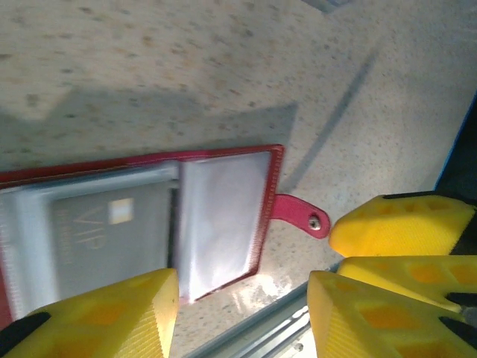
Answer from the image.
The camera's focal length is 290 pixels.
Q: Direction check: does moving the card holder near <273, 195> to the grey credit card near <112, 238> mean going left or right in the image?
(1) left
(2) right
A: (1) left
Q: Camera-relative depth: does the grey credit card near <112, 238> move closer or farther to get to the card holder near <273, 195>?
(1) farther
(2) closer
A: (1) farther
